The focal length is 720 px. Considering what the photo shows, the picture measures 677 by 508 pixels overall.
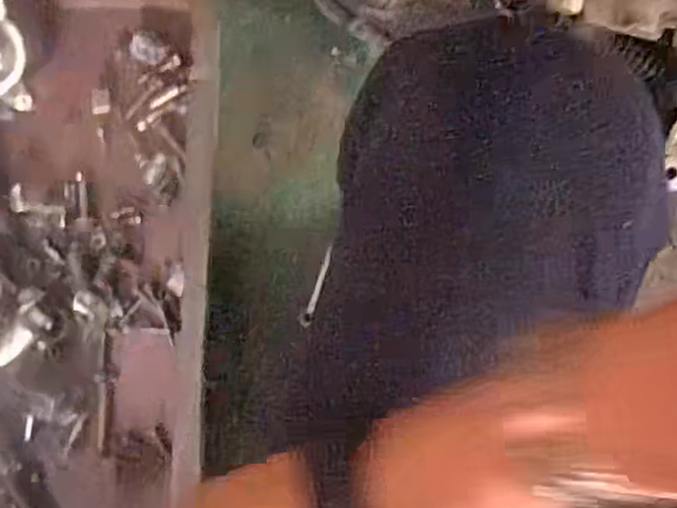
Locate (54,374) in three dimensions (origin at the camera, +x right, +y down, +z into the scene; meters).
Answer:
(-0.262, 0.110, 0.678)

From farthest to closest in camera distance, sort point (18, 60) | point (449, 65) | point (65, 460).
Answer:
point (65, 460) → point (18, 60) → point (449, 65)

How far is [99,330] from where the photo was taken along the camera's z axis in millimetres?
682

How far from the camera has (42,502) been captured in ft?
2.295

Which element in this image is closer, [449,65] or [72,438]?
[449,65]

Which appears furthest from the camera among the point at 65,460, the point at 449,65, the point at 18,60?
the point at 65,460

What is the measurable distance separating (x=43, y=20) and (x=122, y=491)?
44.3 centimetres

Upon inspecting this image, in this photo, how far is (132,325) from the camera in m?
0.683

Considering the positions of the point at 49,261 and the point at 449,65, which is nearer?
the point at 449,65

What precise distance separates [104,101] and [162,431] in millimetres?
315

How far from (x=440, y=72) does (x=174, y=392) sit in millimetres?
388

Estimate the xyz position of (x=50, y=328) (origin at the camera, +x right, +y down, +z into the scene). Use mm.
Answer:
(-265, 68, 674)

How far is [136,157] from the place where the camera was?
2.197 feet

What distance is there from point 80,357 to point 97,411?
0.054 m

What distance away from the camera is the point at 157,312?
0.682 metres

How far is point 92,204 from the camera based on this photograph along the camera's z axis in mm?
687

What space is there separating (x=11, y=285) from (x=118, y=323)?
0.109m

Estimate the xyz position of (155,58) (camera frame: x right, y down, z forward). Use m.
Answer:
(-0.170, -0.182, 0.662)

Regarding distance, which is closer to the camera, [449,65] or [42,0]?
[449,65]

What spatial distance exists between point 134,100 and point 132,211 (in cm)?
10.4

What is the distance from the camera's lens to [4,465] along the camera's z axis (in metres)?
0.687

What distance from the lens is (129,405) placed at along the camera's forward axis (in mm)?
689

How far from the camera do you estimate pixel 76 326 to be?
0.678m
